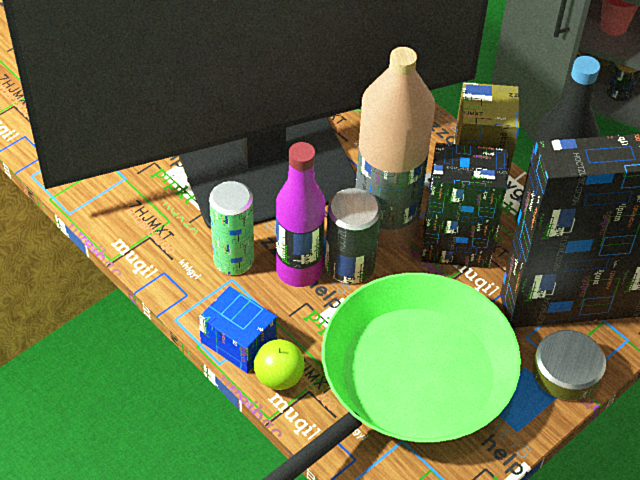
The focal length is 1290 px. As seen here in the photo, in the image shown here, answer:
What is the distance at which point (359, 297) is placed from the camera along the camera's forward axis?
1615 mm

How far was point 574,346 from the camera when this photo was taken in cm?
158.2

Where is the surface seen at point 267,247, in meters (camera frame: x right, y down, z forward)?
(-0.069, 0.010, 1.705)

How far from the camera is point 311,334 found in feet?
5.330

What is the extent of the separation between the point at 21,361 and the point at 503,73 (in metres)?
1.326

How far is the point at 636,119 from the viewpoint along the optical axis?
10.246 ft

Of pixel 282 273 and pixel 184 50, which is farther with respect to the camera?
pixel 282 273

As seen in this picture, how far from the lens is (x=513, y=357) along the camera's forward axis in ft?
5.137

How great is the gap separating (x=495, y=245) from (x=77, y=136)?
1.848 ft

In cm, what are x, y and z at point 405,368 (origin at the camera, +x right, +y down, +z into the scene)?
(10.5, 15.9, 159.3)

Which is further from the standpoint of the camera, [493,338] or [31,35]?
[493,338]

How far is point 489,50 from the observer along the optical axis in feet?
10.752

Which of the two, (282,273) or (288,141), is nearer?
(282,273)

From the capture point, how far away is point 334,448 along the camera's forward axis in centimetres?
152.8

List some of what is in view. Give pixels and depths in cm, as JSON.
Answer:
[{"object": "pan", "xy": [413, 363], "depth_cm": 159.8}]

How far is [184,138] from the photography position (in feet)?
5.465

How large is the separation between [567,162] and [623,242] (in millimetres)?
158

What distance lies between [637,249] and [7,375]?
1550 millimetres
